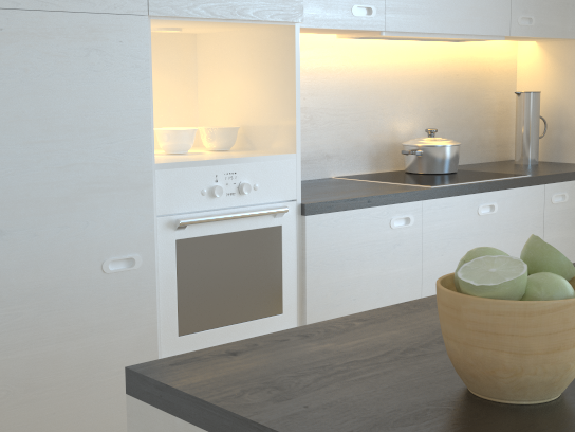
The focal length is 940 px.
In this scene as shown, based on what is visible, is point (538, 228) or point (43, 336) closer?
point (43, 336)

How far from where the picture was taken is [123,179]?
269 centimetres

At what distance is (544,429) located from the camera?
1084 mm

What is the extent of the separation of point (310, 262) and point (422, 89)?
4.90 ft

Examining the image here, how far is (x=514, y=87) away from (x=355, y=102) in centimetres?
116

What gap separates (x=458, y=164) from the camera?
13.7 ft

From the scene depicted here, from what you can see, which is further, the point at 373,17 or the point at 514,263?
the point at 373,17

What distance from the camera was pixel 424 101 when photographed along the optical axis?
4394mm

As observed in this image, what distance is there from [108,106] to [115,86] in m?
0.06

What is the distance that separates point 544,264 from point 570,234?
318 centimetres

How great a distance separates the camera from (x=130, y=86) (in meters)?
2.68

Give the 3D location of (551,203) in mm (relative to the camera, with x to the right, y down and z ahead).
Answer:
(1159, -53, 4121)

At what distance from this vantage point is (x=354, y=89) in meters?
4.09

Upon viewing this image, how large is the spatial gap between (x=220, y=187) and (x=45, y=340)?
2.36ft

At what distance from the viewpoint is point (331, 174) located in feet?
13.3

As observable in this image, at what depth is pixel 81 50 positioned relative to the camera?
2564mm

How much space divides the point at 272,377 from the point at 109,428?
1.59m

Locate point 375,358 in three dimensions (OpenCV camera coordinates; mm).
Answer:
(129, 209, 1372)

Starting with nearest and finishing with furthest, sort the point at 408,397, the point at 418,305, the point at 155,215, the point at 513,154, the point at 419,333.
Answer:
the point at 408,397 → the point at 419,333 → the point at 418,305 → the point at 155,215 → the point at 513,154

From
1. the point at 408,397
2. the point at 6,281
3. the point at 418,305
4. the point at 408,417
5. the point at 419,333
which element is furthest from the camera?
the point at 6,281

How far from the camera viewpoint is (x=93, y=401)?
8.85 feet

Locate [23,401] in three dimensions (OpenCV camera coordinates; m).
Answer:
(-0.72, 0.51, 2.55)

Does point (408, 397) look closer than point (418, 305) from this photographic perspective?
Yes
